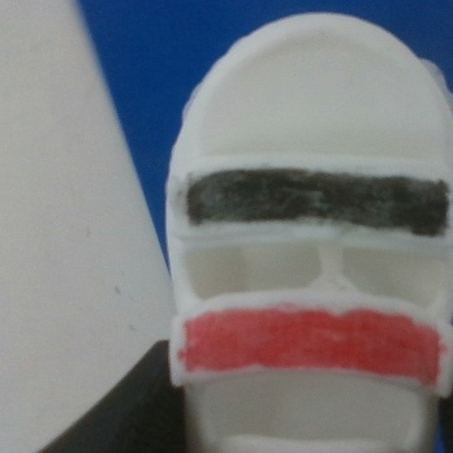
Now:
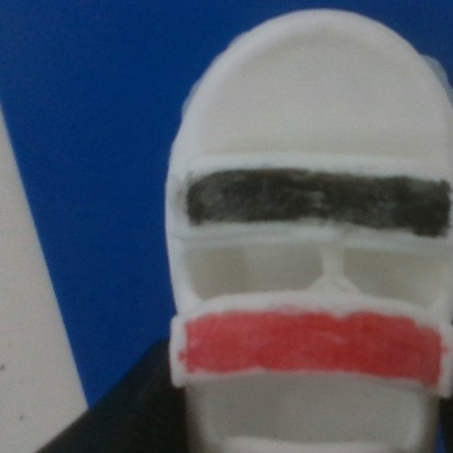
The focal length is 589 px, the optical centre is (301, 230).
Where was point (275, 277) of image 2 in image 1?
moved
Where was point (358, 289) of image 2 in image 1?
moved
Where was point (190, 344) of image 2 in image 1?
moved
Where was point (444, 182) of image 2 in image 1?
moved
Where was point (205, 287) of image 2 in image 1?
moved
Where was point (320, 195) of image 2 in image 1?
moved
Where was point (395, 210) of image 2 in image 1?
moved
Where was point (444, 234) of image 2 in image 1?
moved
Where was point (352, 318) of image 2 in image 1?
moved
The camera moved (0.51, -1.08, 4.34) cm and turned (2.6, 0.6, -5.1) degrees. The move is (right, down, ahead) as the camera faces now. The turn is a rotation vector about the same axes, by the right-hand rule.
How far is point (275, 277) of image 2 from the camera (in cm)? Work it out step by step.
Match in image 1: it moved, so can't triangulate
Depth by eye ~ 10.5 cm
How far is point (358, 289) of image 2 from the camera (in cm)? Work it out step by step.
Match in image 1: it moved, so can't triangulate
Depth by eye ~ 10.5 cm
